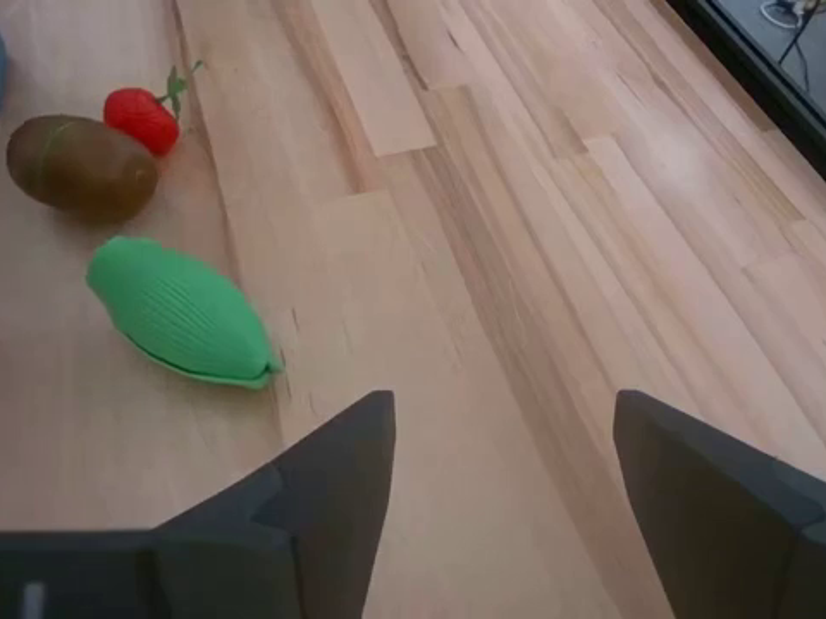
**Let's figure out how wide the bumpy green pod at pixel column 183, row 315 is. I need it in cm. Return JSON.**
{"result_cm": 4}

**How far does the bumpy green pod at pixel column 183, row 315 extend at its longest, in cm? Return JSON.**
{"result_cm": 9}

**What depth would a depth sensor at the camera report for the bumpy green pod at pixel column 183, row 315, in cm? Return JSON.**
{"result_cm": 24}

